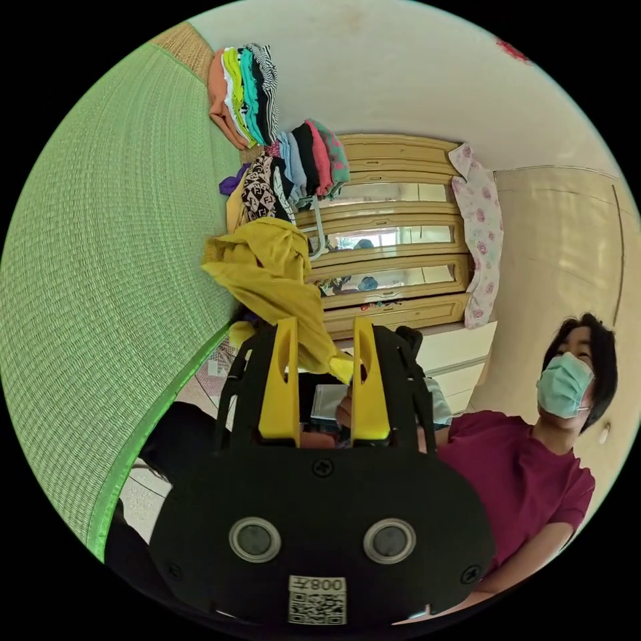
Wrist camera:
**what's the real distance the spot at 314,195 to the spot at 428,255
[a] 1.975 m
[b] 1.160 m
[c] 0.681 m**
b

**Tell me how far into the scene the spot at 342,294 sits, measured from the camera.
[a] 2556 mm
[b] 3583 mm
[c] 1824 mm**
c

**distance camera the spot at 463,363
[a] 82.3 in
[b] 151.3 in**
a

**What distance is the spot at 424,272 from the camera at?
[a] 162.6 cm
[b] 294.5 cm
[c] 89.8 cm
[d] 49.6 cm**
a

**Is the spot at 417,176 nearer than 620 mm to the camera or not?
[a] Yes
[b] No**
b

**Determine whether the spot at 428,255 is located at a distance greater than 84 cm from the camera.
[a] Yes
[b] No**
a

